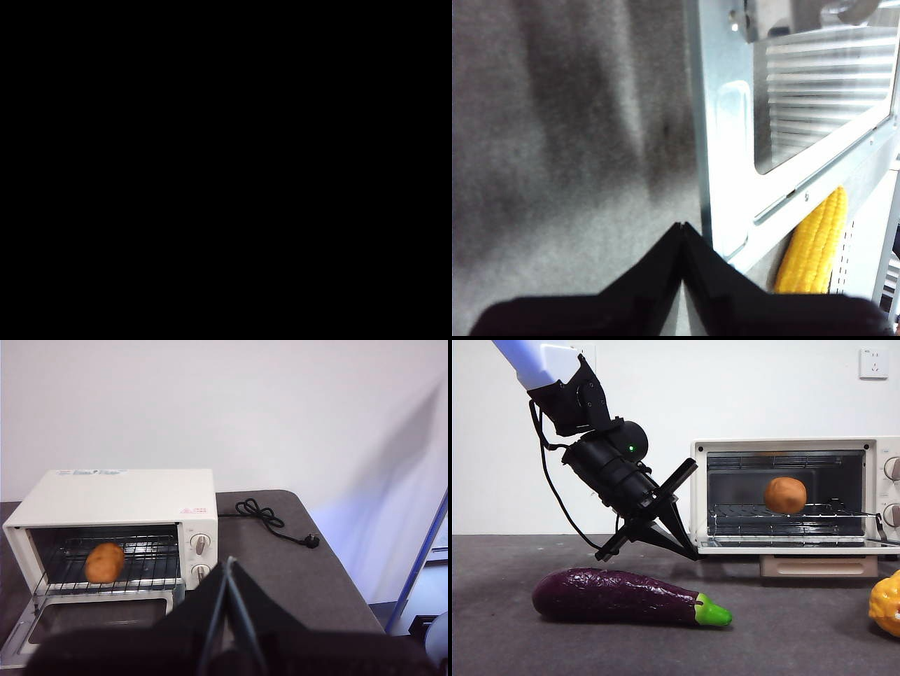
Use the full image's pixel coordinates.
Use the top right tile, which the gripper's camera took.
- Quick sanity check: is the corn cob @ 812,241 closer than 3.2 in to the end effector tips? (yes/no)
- No.
